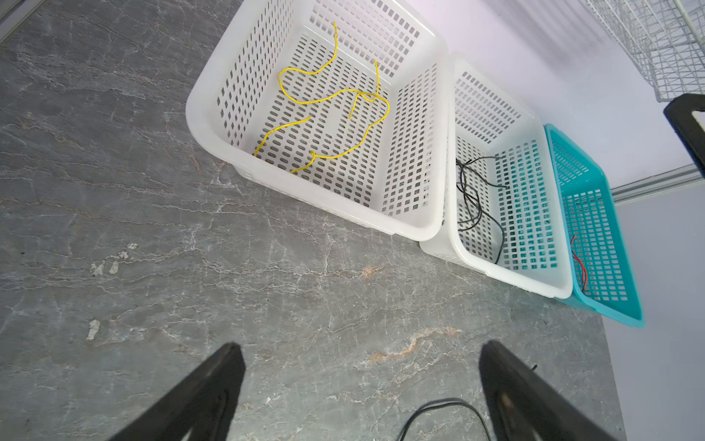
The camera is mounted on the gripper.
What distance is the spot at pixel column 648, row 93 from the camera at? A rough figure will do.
Roughly 48 centimeters
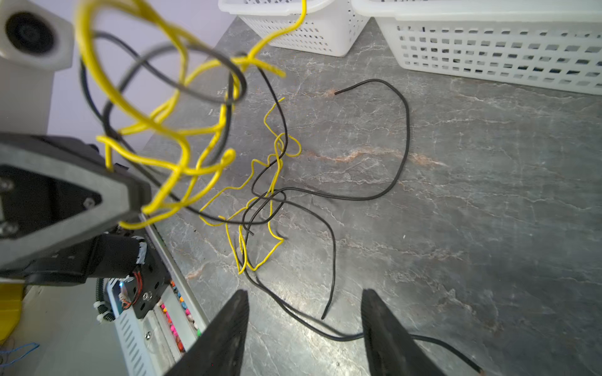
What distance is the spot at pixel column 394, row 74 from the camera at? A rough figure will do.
Roughly 28 centimeters
